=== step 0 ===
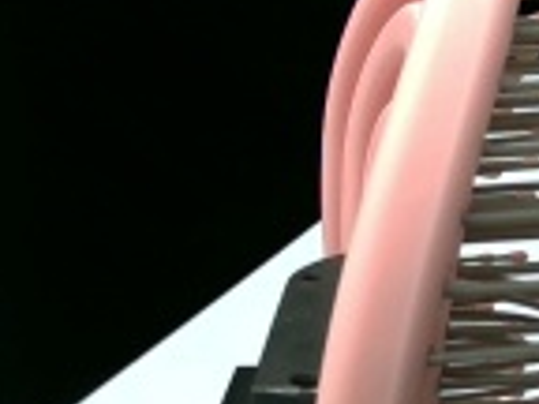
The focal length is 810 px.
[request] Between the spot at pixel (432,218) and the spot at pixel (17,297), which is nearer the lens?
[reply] spot at pixel (432,218)
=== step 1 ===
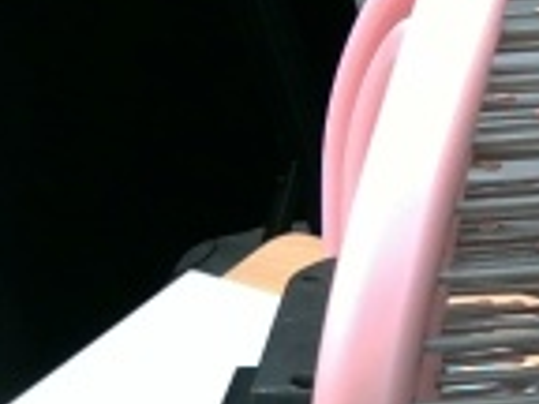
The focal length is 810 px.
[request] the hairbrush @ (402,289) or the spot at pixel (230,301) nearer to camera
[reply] hairbrush @ (402,289)
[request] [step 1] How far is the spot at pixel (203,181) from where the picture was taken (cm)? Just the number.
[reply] 173.3
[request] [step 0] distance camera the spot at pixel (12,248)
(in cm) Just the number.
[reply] 126.6
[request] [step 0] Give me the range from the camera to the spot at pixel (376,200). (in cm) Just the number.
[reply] 6.9
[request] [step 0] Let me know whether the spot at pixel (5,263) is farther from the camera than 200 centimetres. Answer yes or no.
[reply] No
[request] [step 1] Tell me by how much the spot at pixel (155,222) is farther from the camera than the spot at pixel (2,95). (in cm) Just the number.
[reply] 24.9
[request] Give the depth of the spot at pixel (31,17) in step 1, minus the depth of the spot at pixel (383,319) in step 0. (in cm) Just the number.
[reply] 138.5
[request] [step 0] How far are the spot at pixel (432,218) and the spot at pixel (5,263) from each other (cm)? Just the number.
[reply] 126.2
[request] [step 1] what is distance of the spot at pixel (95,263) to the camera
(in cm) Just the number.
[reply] 159.6
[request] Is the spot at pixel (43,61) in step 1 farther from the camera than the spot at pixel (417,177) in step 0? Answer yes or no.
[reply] Yes
